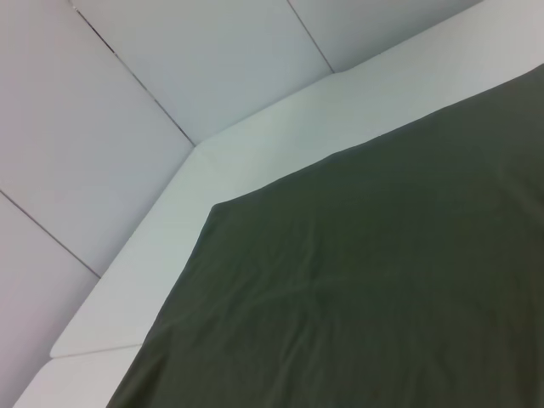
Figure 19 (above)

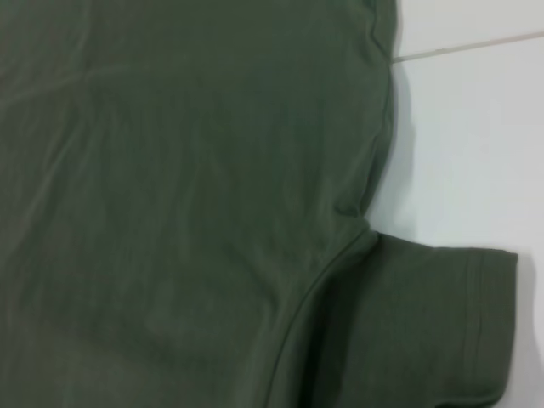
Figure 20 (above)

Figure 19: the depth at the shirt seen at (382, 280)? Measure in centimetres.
46.3
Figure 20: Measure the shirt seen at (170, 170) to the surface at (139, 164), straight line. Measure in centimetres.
2.8
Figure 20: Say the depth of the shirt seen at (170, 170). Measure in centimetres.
33.8
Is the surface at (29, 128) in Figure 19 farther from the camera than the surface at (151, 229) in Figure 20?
yep
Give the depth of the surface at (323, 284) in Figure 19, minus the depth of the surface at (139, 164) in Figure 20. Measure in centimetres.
16.0
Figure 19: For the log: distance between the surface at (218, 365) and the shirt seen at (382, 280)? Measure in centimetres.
18.7
